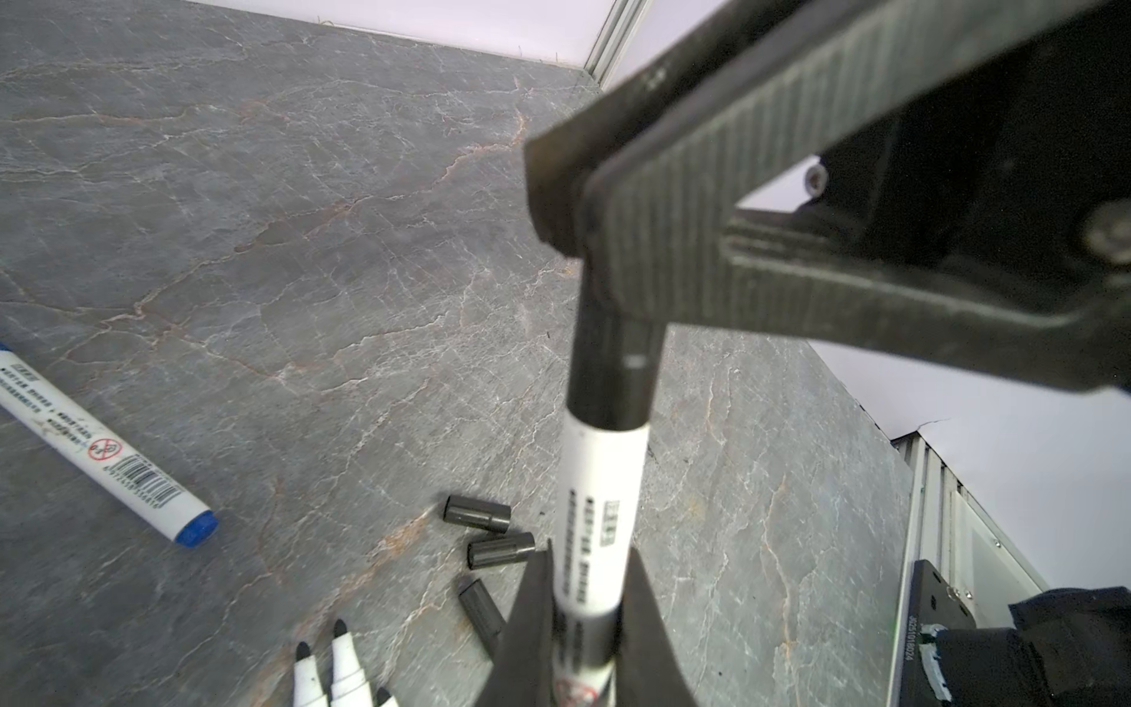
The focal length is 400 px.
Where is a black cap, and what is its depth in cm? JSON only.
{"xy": [465, 511], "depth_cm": 21.0}
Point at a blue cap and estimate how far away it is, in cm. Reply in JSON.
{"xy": [194, 534], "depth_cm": 15.8}
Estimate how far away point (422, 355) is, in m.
0.253
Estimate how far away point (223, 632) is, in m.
0.156
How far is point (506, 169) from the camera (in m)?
0.393
